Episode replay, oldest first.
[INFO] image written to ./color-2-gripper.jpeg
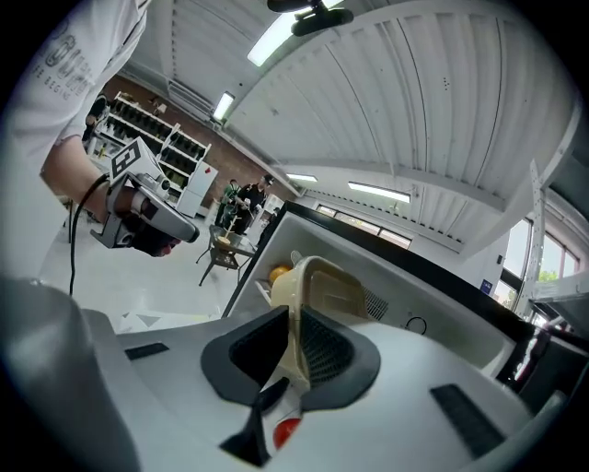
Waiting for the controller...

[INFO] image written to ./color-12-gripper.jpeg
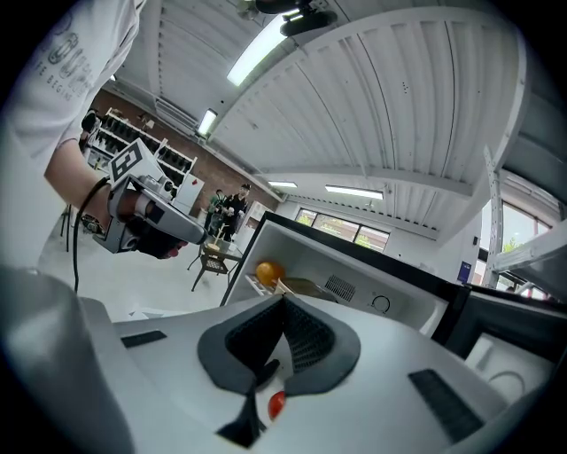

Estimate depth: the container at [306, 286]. approx. 32 centimeters
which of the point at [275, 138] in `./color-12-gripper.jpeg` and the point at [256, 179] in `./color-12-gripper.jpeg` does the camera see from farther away the point at [256, 179] in `./color-12-gripper.jpeg`
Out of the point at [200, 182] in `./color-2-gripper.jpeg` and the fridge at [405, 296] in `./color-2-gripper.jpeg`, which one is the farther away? the point at [200, 182] in `./color-2-gripper.jpeg`
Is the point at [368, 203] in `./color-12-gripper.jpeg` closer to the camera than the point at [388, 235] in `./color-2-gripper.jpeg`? yes
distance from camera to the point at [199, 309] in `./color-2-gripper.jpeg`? approx. 118 centimeters
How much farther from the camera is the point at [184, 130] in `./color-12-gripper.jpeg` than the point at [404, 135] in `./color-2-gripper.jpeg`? 163 centimeters
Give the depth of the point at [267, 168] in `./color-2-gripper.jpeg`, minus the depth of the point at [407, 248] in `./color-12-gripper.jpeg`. 148 centimeters
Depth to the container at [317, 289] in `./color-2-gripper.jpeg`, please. approx. 13 centimeters
